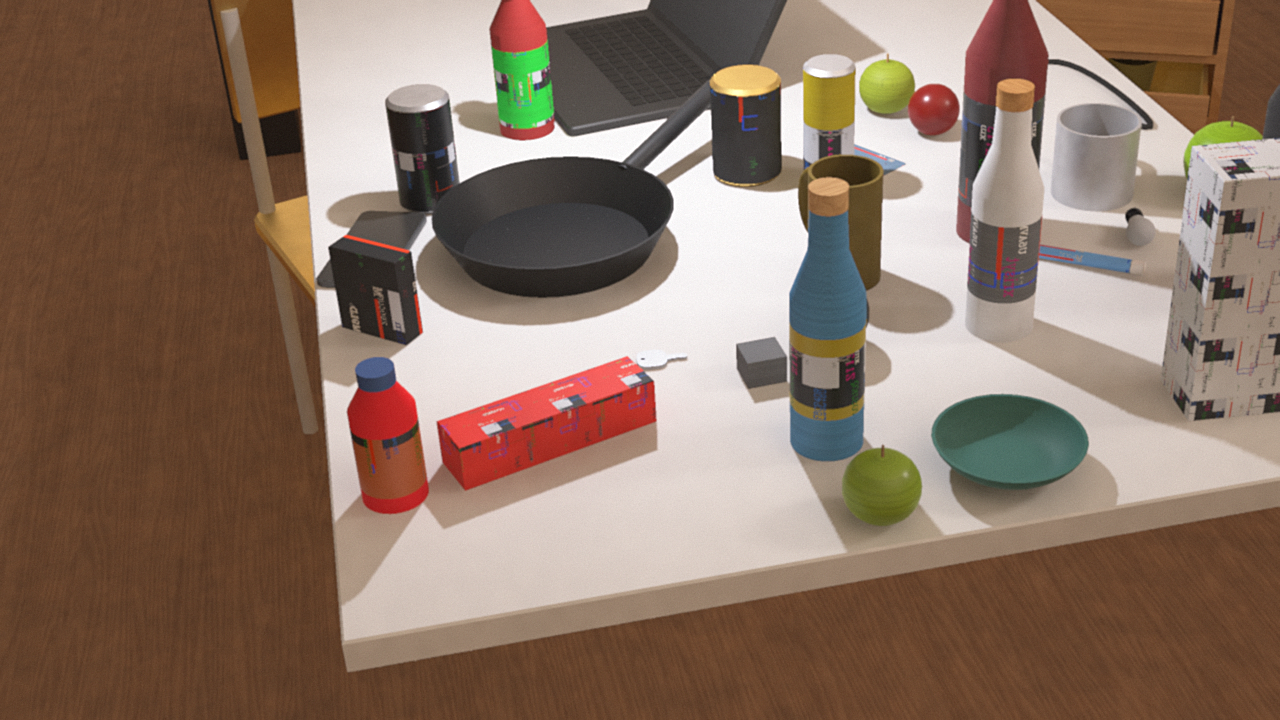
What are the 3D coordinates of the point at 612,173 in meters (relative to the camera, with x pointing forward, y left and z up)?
(1.721, 0.028, 0.193)

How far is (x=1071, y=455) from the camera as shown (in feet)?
4.27

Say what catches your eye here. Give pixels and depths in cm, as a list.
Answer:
- mug (1095,159): 163.7 cm
- block (761,362): 141.9 cm

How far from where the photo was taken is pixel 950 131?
1.84m

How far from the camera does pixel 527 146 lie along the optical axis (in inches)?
73.58

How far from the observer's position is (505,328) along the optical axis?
1.54 m

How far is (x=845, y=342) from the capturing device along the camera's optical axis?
1277 mm

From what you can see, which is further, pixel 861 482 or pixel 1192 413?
pixel 1192 413

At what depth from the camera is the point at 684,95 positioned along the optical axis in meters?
1.93

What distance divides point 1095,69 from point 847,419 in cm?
84.3

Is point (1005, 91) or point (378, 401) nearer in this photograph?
point (378, 401)

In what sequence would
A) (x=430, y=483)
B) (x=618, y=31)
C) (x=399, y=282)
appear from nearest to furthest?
(x=430, y=483) < (x=399, y=282) < (x=618, y=31)

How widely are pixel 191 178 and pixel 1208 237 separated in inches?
125.21

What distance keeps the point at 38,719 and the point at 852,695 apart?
121.3 cm

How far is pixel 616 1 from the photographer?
88.26 inches

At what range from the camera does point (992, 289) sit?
4.742ft

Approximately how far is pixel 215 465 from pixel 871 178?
5.923ft

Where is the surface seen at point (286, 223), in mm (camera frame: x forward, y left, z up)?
(2804, 596, 230)
